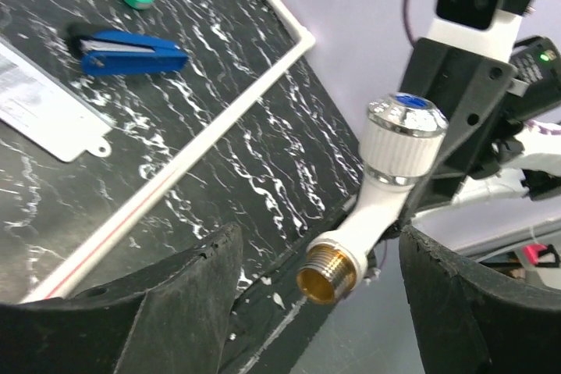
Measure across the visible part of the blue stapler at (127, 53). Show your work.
Physical span: about 5.8 cm
Edge pixels: (127, 32), (127, 73)
Span in the image = 73 - 32 = 41 px
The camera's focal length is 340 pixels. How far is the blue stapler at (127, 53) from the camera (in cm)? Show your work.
Distance = focal length * physical span / span in the image = 340 * 5.8 / 41 = 48.1 cm
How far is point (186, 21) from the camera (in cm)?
60.4
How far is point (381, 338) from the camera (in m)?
0.63
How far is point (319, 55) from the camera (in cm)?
87.0
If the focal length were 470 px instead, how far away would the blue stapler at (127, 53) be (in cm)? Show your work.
Distance = focal length * physical span / span in the image = 470 * 5.8 / 41 = 66.5 cm
